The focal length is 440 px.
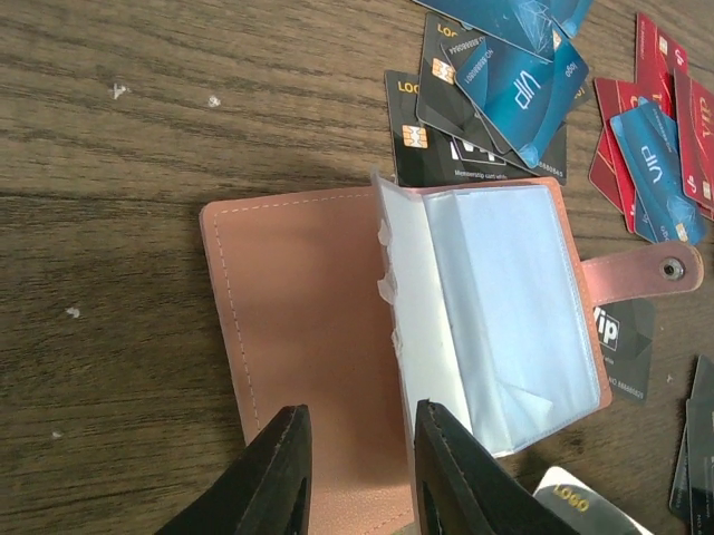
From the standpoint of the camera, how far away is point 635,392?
209 mm

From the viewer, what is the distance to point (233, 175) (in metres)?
0.134

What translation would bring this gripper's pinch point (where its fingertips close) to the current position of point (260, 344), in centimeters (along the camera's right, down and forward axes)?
(-3.0, -1.4, 3.0)

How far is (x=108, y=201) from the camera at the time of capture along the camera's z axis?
0.384 ft

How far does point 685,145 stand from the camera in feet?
0.860

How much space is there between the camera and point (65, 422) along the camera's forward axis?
0.346 feet

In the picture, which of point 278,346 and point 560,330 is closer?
point 278,346

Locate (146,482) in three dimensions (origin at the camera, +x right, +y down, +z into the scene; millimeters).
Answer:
(-55, 54, 111)

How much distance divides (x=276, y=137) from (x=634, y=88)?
0.222 metres

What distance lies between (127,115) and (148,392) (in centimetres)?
7.7

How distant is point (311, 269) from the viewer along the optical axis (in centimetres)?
13.6

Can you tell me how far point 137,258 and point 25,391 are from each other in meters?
0.041

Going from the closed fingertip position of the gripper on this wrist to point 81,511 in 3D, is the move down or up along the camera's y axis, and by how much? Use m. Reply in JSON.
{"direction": "down", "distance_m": 0.023}

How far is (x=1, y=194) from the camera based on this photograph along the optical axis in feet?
0.348

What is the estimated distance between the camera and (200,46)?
5.32 inches

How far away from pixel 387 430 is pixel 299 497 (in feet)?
0.189

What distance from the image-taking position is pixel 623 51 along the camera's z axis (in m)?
0.251

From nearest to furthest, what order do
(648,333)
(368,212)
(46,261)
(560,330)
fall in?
(46,261), (368,212), (560,330), (648,333)

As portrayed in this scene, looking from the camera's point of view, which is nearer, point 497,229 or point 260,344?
point 260,344

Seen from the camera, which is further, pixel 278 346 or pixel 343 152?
pixel 343 152

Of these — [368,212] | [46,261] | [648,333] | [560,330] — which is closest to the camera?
[46,261]

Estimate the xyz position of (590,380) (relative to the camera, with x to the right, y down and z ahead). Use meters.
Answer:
(0.094, 0.045, 0.178)

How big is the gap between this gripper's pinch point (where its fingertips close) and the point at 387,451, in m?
0.048

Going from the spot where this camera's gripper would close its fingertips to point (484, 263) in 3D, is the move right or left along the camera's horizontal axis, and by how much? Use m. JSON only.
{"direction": "right", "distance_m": 0.044}

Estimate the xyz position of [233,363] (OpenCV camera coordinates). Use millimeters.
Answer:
(-35, 26, 121)

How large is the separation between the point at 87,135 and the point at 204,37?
0.048 metres
